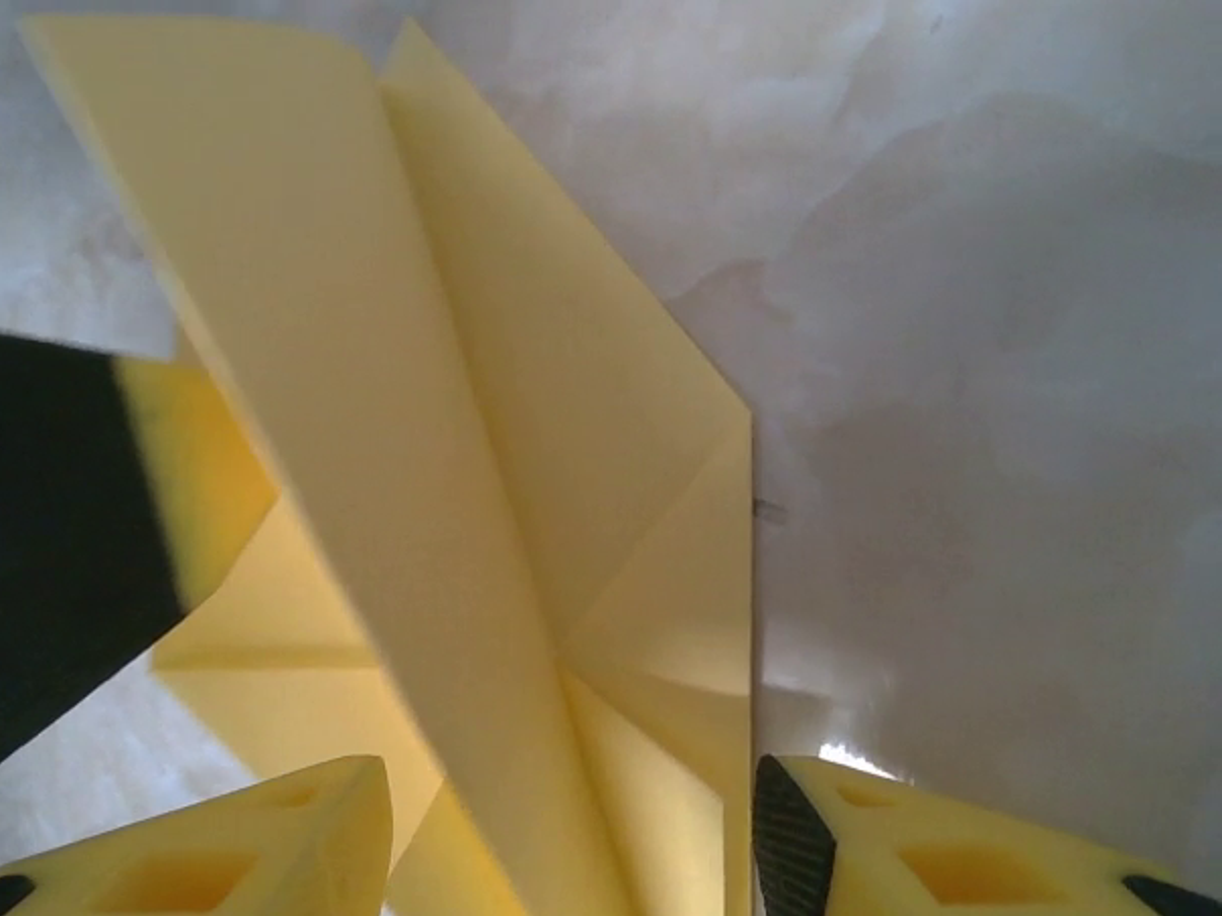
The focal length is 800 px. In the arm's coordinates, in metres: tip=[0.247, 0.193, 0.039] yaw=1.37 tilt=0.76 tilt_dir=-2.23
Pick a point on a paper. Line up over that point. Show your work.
Paper: at (503, 450)
Where the gripper would land: (708, 716)
Offset right in the picture ≈ -0.039 m
Offset up in the picture ≈ 0.037 m
Picture right, in the arm's axes = (cos(yaw), sin(yaw)) = (cos(1.37), sin(1.37)) = (0.199, 0.980)
Picture up, in the arm's axes = (-sin(yaw), cos(yaw)) = (-0.980, 0.199)
Move = offset right × picture right + offset up × picture up = -0.039 × (0.199, 0.980) + 0.037 × (-0.980, 0.199) = (-0.044, -0.031) m
New position = tip + move = (0.247, 0.193) + (-0.044, -0.031) = (0.203, 0.162) m
Length of the move = √((-0.044)² + (-0.031)²) = 0.054 m
Lined up before the move (within 0.02 m)? 0.054 ≥ 0.02, so no
